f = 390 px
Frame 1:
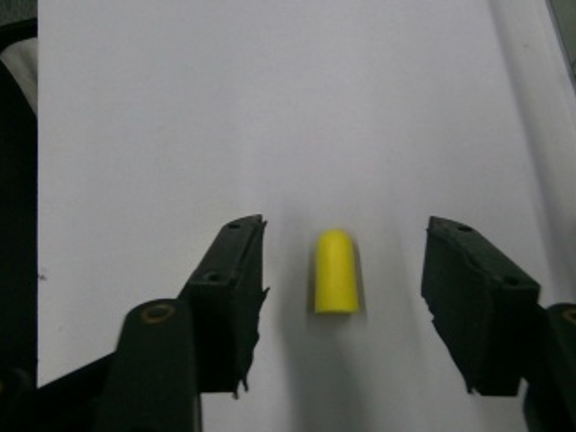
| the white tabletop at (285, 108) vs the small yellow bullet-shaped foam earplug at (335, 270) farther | white tabletop |
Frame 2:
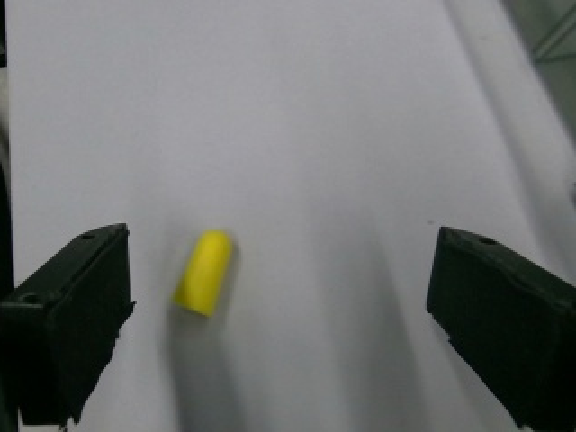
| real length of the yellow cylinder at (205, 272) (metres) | 0.024 |
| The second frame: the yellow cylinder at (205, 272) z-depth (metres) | 0.112 |
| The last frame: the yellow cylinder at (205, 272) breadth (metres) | 0.012 |
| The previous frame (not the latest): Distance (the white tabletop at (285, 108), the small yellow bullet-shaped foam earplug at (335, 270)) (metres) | 0.059 |
